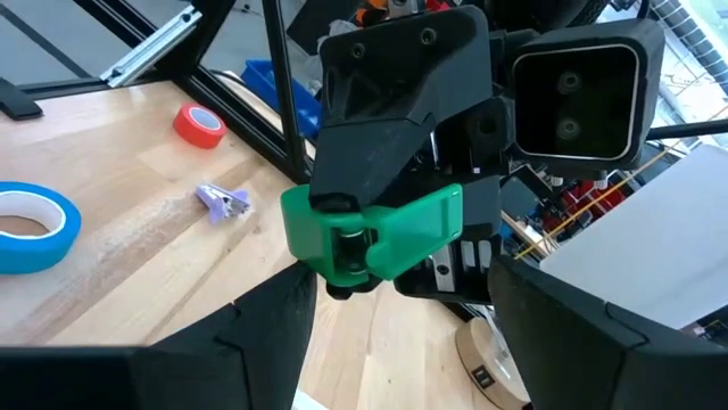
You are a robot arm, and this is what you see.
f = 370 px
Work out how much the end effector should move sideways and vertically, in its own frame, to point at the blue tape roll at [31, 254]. Left by 9.0 inches; down by 2.2 inches.
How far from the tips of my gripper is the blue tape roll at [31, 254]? 10.4 inches.
